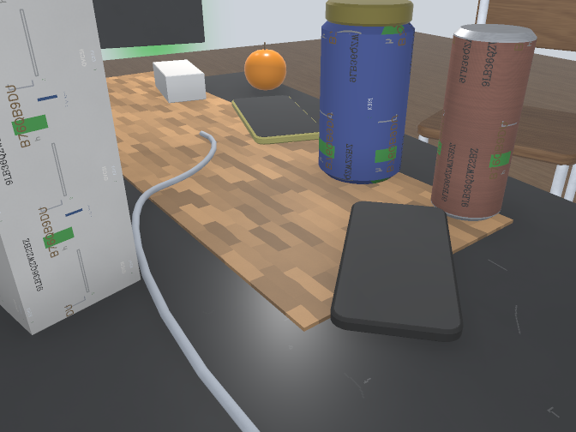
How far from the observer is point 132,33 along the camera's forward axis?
0.56m

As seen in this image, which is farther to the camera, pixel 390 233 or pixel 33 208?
pixel 390 233

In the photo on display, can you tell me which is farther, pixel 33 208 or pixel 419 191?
pixel 419 191

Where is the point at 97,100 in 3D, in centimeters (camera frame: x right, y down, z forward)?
(-9.7, -5.9, 26.2)

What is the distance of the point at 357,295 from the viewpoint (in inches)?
11.25

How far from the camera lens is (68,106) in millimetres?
251

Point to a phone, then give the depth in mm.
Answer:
(398, 273), 304 mm

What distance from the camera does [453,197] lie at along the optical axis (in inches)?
14.63

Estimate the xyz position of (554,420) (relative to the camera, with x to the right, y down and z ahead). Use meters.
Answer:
(0.118, 0.090, 0.222)

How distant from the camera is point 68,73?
9.70 inches

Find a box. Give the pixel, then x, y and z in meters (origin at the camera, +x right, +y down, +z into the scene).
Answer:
(179, 81), at (-0.139, -0.174, 0.661)

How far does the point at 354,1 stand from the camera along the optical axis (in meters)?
0.40

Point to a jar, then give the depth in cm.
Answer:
[364, 88], 39.4 cm

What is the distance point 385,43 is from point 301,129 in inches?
7.14

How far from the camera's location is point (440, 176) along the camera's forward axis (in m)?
0.38

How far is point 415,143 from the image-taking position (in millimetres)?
537

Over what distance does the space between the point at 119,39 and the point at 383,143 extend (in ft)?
1.06

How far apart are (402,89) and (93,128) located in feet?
0.81

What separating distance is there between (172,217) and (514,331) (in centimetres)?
24.8
